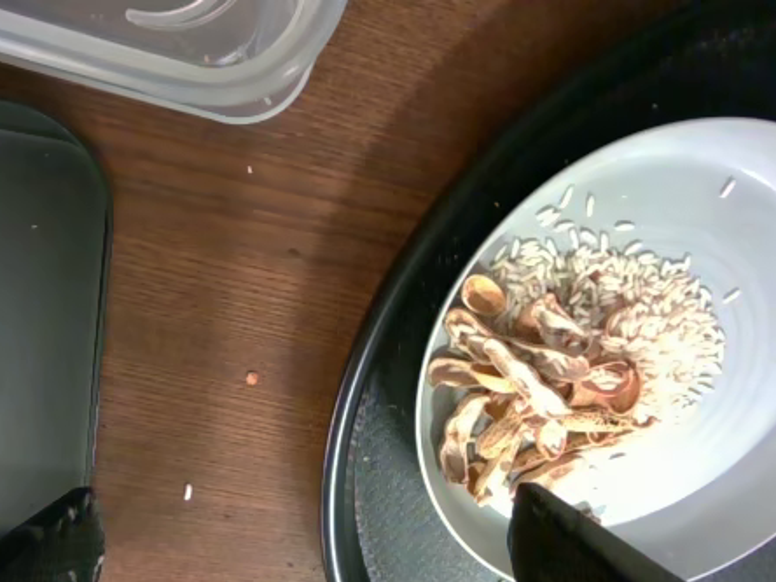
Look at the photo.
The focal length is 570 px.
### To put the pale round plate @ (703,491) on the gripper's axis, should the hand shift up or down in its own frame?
down

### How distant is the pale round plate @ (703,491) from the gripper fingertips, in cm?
~22.8 cm

